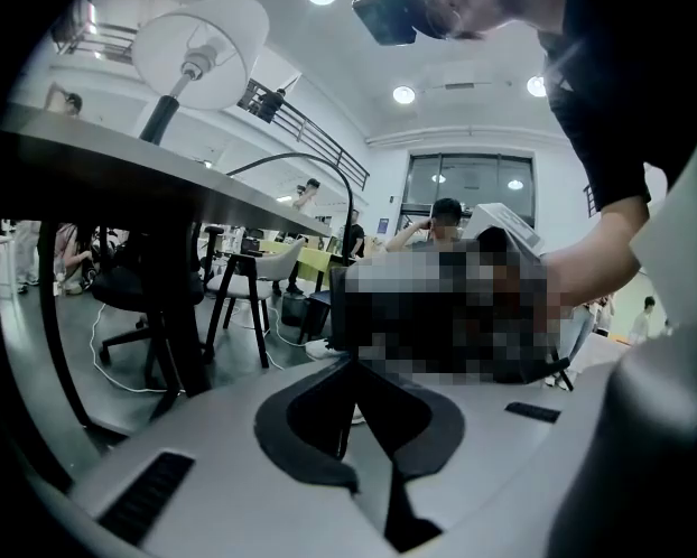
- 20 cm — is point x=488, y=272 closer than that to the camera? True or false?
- True.
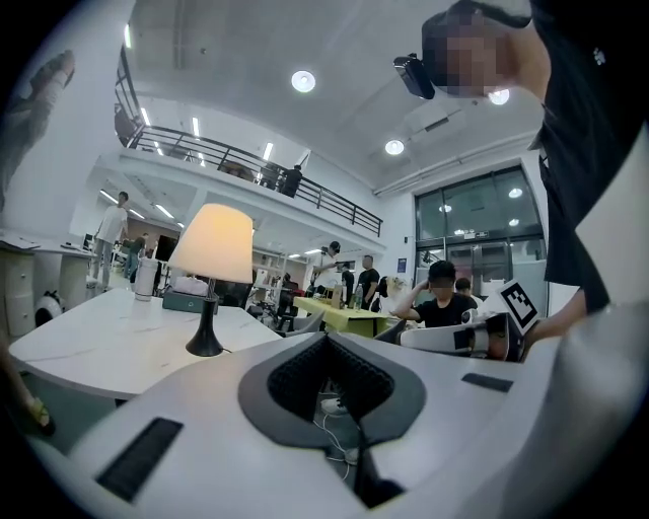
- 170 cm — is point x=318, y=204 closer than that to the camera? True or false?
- False.
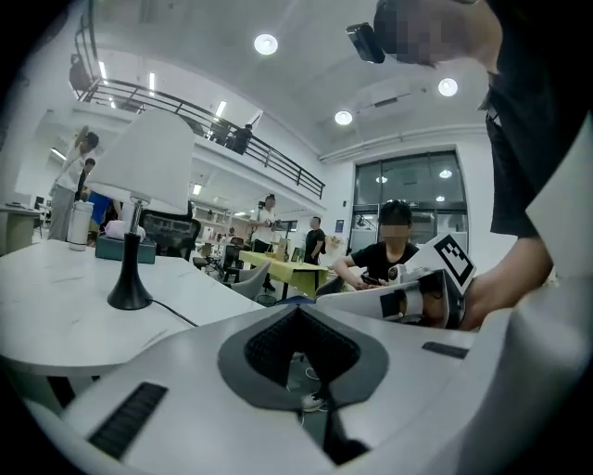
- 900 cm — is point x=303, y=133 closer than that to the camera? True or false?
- True.
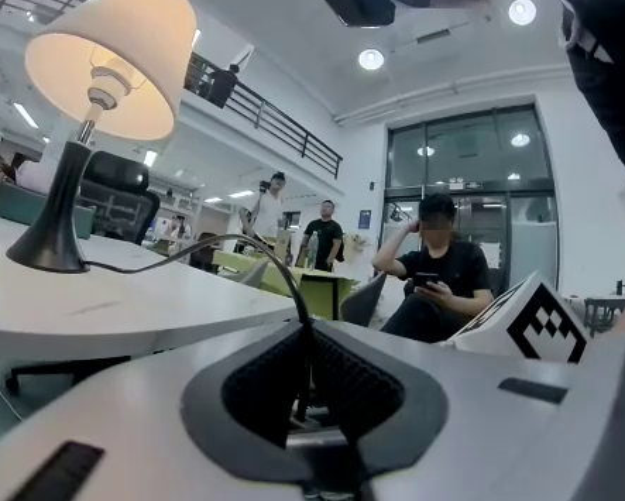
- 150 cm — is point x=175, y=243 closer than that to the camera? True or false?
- False.
